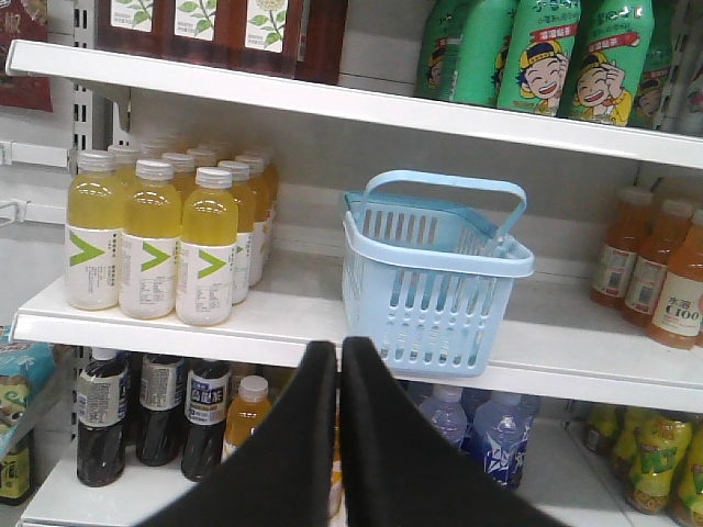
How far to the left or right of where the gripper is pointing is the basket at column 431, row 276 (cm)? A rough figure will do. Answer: The lateral move that lines the hand up with the basket at column 431, row 276 is 10 cm to the right.
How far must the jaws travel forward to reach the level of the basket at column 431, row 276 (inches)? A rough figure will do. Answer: Ignoring sideways offset, the basket at column 431, row 276 is ahead of the fingertips along the tool axis by 16 in.
